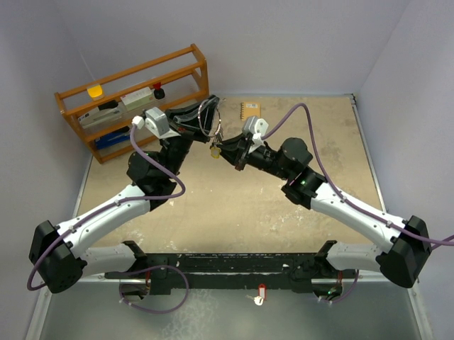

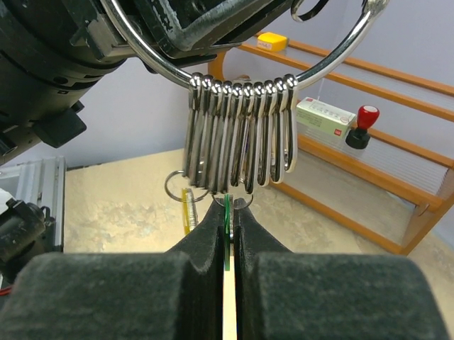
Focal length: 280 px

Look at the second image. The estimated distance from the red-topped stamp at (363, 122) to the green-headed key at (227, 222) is 18.5 inches.
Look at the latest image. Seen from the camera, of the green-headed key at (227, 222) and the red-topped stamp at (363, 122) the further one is the red-topped stamp.
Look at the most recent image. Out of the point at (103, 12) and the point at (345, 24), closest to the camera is the point at (103, 12).
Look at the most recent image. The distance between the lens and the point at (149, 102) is 26.3 inches.
